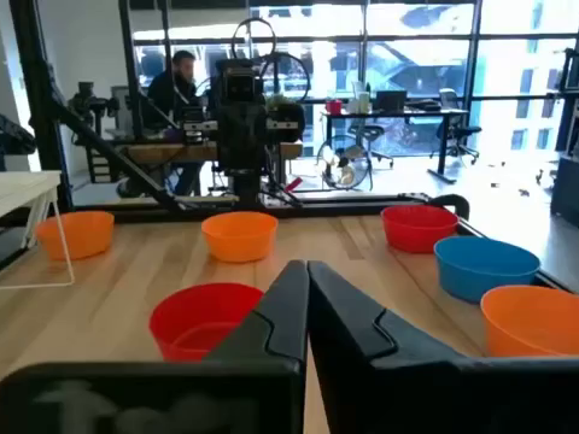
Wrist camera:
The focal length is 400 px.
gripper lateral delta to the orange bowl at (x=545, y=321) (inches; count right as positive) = 10.2
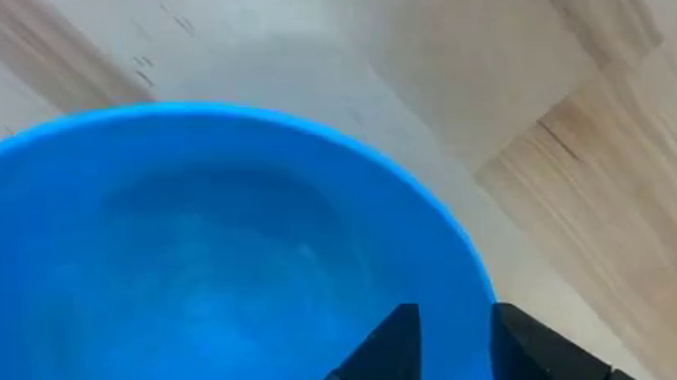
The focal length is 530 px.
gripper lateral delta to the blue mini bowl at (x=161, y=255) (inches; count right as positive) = -2.9
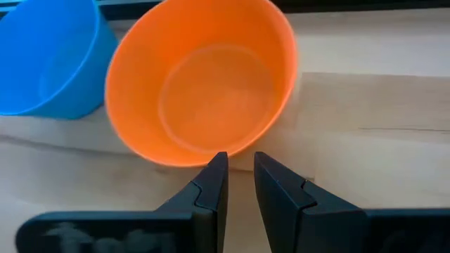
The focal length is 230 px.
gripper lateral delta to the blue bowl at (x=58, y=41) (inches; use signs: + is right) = -6.7
